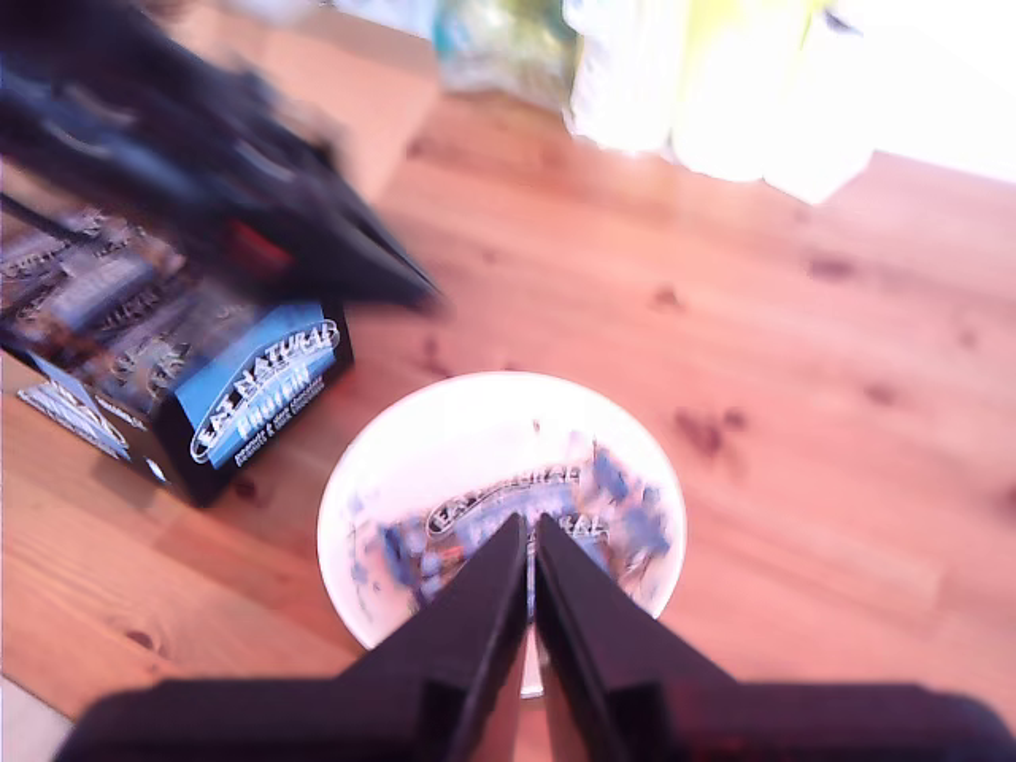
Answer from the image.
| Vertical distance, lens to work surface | 37 cm. |
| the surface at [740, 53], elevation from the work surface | 11 cm. |
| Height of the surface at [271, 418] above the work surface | 2 cm. |
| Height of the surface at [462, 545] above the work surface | 2 cm. |
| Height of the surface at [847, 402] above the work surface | 0 cm. |
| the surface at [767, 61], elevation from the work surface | 11 cm. |
